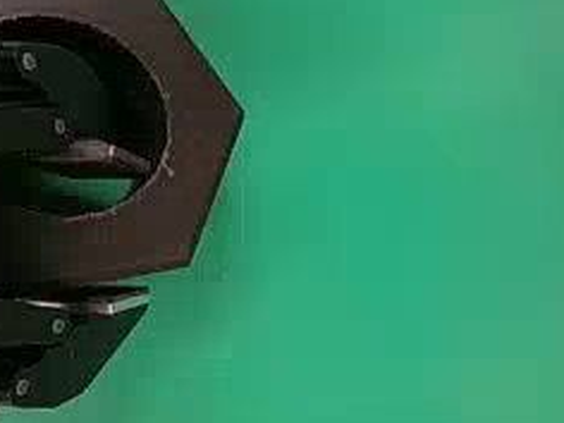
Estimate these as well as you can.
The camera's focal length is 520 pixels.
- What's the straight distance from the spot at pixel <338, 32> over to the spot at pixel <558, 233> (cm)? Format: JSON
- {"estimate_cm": 19.1}
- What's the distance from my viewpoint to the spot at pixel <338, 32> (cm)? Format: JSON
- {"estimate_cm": 25.0}
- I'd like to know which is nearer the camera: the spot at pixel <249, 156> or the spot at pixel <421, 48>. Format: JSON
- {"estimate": "spot at pixel <249, 156>"}
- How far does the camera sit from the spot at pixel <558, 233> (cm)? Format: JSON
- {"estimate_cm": 31.2}
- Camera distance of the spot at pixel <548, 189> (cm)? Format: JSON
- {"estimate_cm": 31.4}
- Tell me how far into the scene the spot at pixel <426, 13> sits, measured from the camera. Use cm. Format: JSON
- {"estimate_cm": 28.3}
